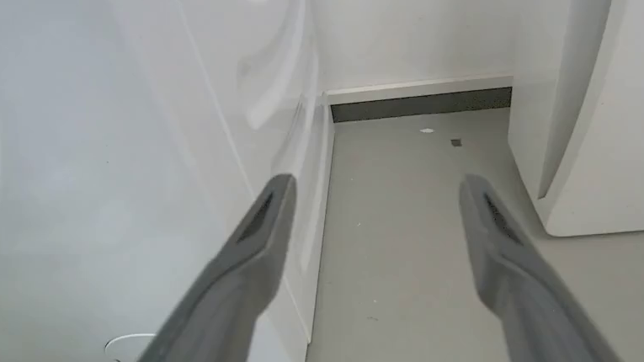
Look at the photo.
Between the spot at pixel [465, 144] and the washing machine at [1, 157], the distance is 62.6 centimeters.
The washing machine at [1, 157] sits 24.9 centimeters from the camera.
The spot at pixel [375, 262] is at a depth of 55.6 centimeters.
